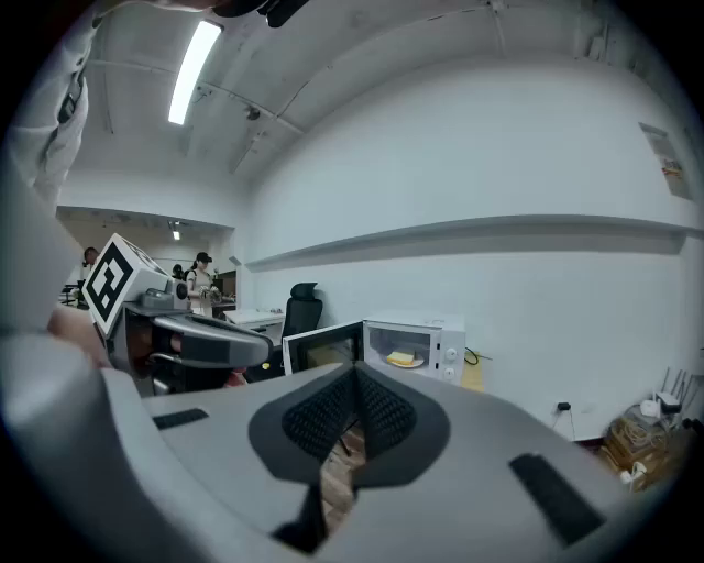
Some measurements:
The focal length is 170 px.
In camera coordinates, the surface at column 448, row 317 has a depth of 0.68 meters.
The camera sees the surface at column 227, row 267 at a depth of 3.35 meters.
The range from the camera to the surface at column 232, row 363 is 0.11 meters.
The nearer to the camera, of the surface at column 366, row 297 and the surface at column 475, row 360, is the surface at column 475, row 360.
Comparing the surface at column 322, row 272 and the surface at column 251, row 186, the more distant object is the surface at column 251, row 186.
